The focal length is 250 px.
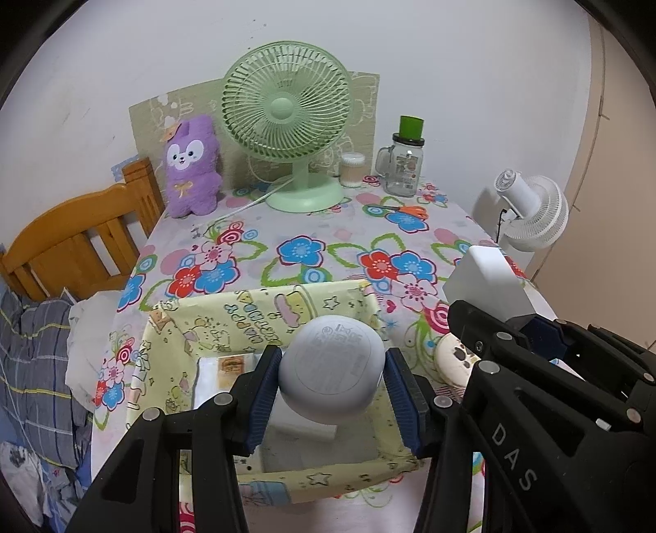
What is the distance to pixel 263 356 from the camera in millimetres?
103

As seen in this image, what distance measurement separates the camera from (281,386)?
0.10 meters

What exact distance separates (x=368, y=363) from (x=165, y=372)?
0.18 m

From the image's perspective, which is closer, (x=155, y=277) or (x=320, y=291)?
(x=320, y=291)

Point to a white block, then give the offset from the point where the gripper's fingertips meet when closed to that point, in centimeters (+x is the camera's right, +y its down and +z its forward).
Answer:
(306, 427), offset (-1.9, 7.8, 5.0)

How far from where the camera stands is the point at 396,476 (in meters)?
0.11

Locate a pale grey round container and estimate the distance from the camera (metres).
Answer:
[331, 367], 0.102 metres

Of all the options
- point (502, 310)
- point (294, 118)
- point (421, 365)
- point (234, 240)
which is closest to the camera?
point (502, 310)

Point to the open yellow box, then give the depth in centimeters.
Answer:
(230, 328), 21.4 centimeters

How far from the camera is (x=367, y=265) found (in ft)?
1.22

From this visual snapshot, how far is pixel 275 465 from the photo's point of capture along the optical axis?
0.18m

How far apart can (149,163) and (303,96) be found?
0.42 metres

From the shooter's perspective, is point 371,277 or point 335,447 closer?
point 335,447

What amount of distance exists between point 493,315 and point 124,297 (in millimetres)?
465

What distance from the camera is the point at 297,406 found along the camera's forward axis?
97mm

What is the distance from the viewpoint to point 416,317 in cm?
30.5

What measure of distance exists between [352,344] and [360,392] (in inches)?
0.90

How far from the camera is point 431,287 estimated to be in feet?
1.12

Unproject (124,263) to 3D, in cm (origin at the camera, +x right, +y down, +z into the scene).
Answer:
(-61.3, -7.0, 56.5)

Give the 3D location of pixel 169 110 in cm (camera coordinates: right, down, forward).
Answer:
(-36.0, -39.5, 37.3)
